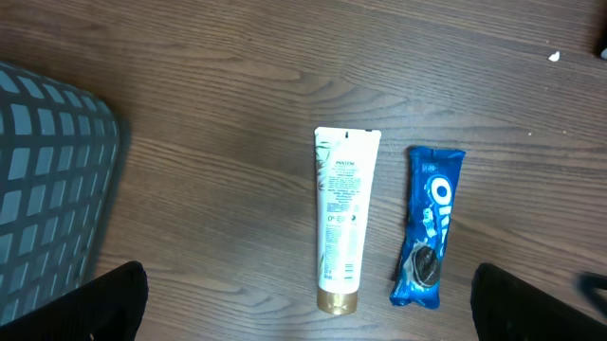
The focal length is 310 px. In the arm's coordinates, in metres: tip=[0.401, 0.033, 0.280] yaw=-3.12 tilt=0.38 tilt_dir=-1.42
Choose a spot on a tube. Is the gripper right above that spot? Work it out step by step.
Tube: at (346, 146)
Where the gripper would land: (316, 181)
Offset right in the picture: about 0.035 m
Offset up in the picture: about 0.042 m
Picture right, in the arm's axes = (cos(yaw), sin(yaw)) = (cos(-3.12), sin(-3.12)) = (-1.000, -0.022)
Picture up, in the arm's axes = (-sin(yaw), cos(yaw)) = (0.022, -1.000)
Move = offset right * picture right + offset up * picture up = 0.035 * (-1.000, -0.022) + 0.042 * (0.022, -1.000) = (-0.034, -0.043) m
New position = tip + move = (0.401, 0.033) + (-0.034, -0.043) = (0.367, -0.010) m
Length of the move = sqrt((-0.034)^2 + (-0.043)^2) = 0.055 m
Lined up (within 0.02 m)? 0.055 >= 0.02, so no
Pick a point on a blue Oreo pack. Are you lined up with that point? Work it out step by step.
Blue Oreo pack: at (434, 164)
Where the gripper would land: (316, 181)
Offset right in the picture: about 0.134 m
Offset up in the picture: about 0.024 m
Picture right, in the arm's axes = (cos(yaw), sin(yaw)) = (cos(-3.12), sin(-3.12)) = (-1.000, -0.022)
Picture up, in the arm's axes = (-sin(yaw), cos(yaw)) = (0.022, -1.000)
Move = offset right * picture right + offset up * picture up = 0.134 * (-1.000, -0.022) + 0.024 * (0.022, -1.000) = (-0.133, -0.027) m
New position = tip + move = (0.401, 0.033) + (-0.133, -0.027) = (0.268, 0.006) m
Length of the move = sqrt((-0.133)^2 + (-0.027)^2) = 0.136 m
Lined up (within 0.02 m)? 0.136 >= 0.02, so no
